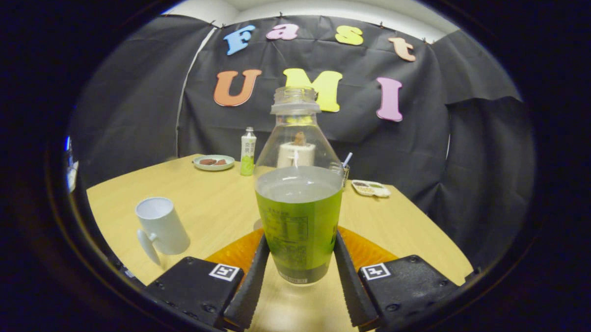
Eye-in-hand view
Along the camera's viewing axis, the snack tray at (371, 187) is 61.1 centimetres out.
In camera coordinates, the small green bottle at (248, 151) has a depth of 61.1 centimetres.
Out of point (184, 190) and the juice bottle at (298, 201), the one further from the camera is point (184, 190).
The distance of the juice bottle at (298, 201) from the paper roll at (295, 152) is about 3.4 centimetres.
